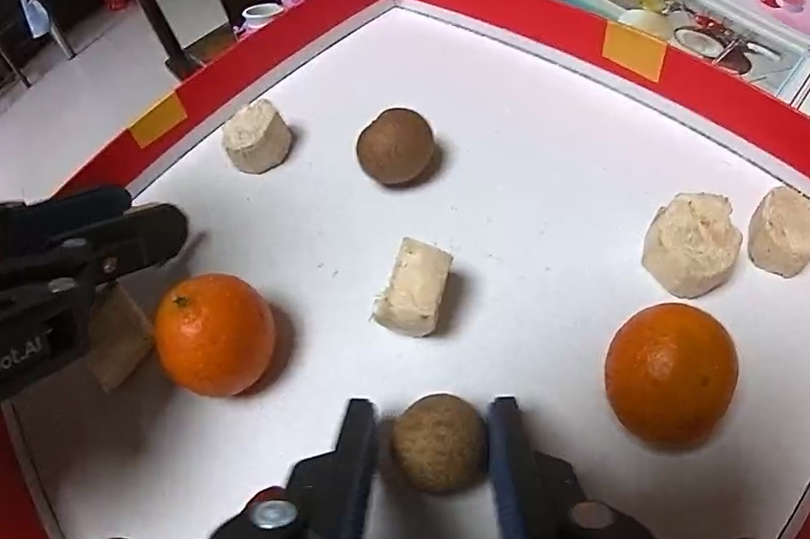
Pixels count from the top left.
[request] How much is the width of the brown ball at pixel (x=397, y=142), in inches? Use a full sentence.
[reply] The physical width of the brown ball at pixel (x=397, y=142) comes out to 0.9 in.
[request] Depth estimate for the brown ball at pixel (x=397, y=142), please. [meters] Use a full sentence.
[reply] From the lens, the brown ball at pixel (x=397, y=142) is about 0.153 m away.
